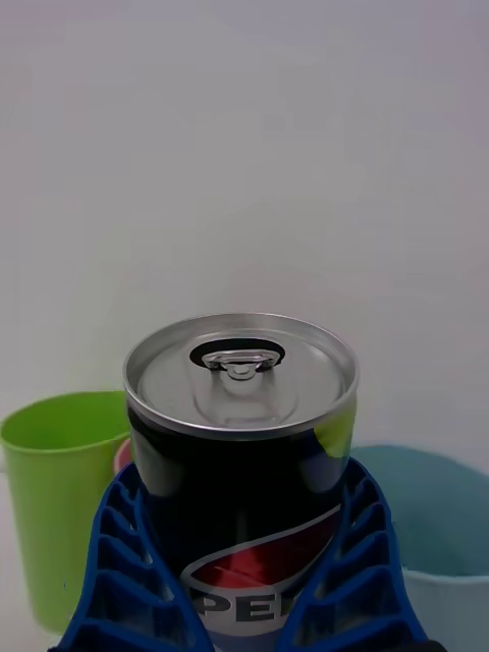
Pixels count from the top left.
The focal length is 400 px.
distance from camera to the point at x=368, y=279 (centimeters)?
38.5 centimeters.
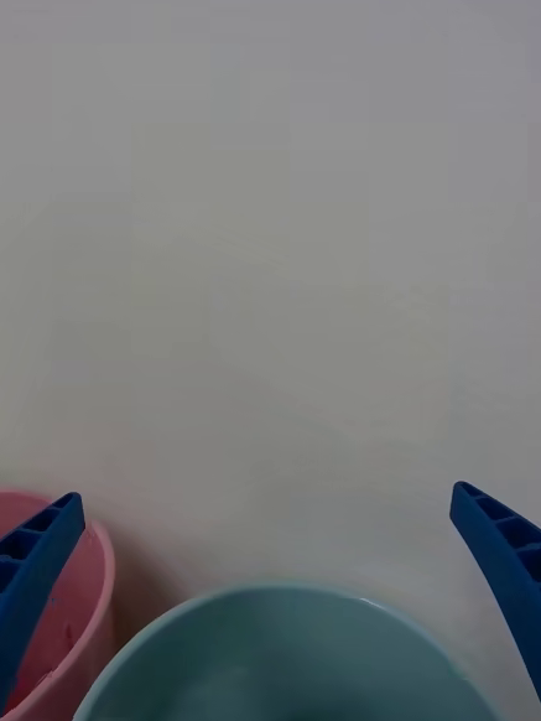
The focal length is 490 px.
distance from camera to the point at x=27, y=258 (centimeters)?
26.1 centimeters.
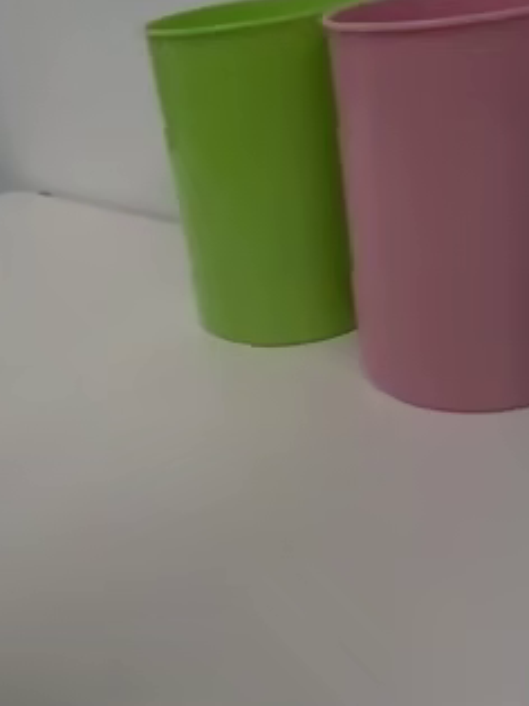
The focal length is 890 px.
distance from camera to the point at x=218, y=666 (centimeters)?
37.0 centimeters.
